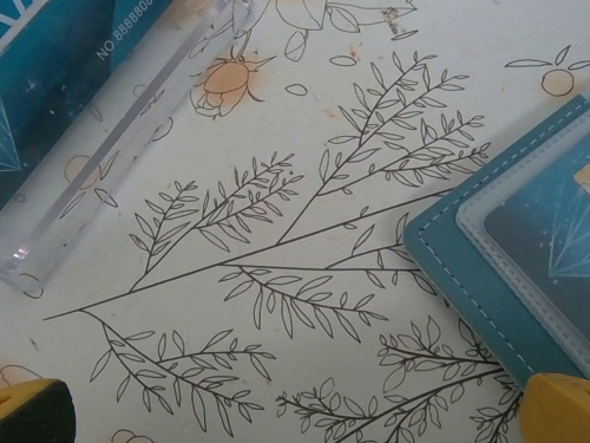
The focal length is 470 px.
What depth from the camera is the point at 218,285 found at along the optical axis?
118 millimetres

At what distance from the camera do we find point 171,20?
0.458 feet

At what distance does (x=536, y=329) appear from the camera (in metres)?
0.10

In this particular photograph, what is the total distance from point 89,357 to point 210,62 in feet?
0.29

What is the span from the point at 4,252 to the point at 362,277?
0.299 feet

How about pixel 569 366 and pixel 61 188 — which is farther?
pixel 61 188

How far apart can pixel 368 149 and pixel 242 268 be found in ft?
0.15

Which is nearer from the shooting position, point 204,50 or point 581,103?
point 581,103

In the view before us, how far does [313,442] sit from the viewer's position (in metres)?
0.10

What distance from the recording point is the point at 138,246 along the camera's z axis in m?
0.12

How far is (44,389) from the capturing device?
8.4 cm

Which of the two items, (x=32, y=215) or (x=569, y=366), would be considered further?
(x=32, y=215)

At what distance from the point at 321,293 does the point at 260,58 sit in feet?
0.23

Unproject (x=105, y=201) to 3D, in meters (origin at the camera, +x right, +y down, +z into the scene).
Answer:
(-0.052, -0.006, 0.127)

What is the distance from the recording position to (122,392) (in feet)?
0.37

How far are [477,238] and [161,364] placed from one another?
81 millimetres

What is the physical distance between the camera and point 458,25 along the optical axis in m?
0.13

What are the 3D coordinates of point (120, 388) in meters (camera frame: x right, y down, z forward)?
(-0.043, 0.041, 0.113)

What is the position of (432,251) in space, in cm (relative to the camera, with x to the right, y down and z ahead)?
(3.2, 0.7, 10.8)

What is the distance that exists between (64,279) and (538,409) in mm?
115

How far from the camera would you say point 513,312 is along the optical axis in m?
0.10
